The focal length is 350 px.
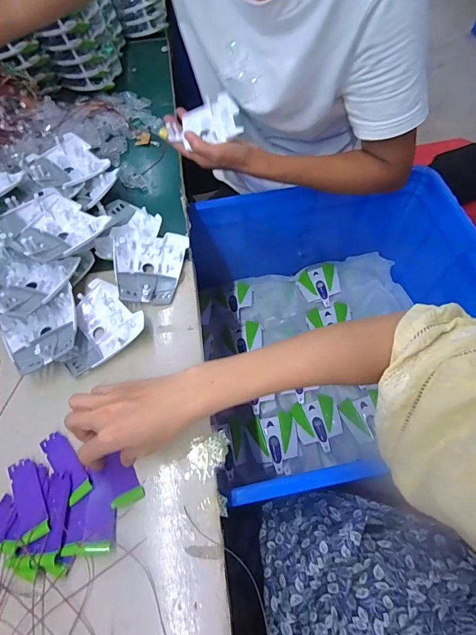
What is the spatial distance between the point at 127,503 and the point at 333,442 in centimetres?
40.7

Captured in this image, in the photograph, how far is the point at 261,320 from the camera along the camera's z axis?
0.805 metres

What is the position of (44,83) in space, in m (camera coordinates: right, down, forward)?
(-0.360, -0.433, 0.659)

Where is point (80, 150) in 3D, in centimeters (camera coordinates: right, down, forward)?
(-25.2, -26.7, 56.7)

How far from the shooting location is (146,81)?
737 mm

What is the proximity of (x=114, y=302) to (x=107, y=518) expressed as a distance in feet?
0.807

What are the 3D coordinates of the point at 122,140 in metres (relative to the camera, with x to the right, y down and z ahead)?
(-0.202, -0.311, 0.623)

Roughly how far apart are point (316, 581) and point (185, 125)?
62.4cm

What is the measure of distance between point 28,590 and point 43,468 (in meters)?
0.103

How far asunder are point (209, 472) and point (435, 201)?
0.604 metres

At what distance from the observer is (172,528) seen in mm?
348

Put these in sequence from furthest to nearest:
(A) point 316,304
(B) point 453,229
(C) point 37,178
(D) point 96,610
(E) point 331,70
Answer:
(A) point 316,304 > (B) point 453,229 > (C) point 37,178 > (E) point 331,70 > (D) point 96,610

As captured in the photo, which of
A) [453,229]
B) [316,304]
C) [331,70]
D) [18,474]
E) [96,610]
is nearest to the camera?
[96,610]

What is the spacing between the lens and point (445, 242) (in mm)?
637

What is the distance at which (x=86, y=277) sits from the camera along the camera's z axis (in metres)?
0.489

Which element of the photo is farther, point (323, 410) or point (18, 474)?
point (323, 410)

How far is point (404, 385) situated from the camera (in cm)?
28.5

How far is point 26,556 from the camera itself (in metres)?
0.328

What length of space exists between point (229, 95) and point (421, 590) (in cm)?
65.6

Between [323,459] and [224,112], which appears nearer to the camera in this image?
[224,112]

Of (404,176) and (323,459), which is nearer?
(404,176)

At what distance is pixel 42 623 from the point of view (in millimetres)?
306

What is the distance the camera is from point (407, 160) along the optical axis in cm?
53.6
